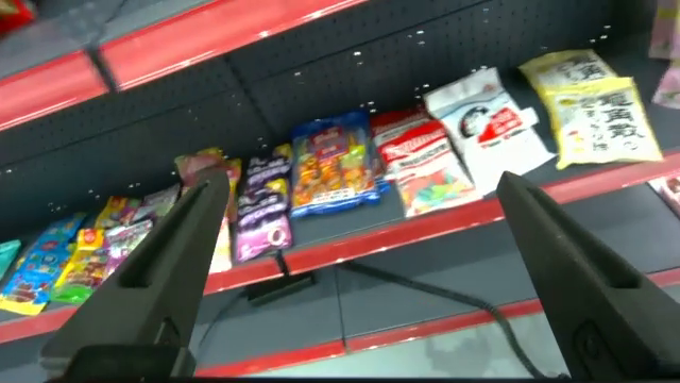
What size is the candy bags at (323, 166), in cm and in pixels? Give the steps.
Real size ~ 17.0 cm
Edges: (291, 175), (378, 153)
Size in the image = sqrt((378 - 291)**2 + (175 - 153)**2) = 90 px
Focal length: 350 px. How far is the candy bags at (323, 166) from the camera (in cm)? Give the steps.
Distance = focal length * real size / size in the image = 350 * 17.0 / 90 = 66.1 cm
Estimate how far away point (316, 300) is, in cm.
94.0
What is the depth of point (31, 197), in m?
0.829
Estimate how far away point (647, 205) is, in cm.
85.4
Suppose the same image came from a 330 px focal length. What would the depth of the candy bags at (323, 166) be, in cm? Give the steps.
Distance = focal length * real size / size in the image = 330 * 17.0 / 90 = 62.3 cm
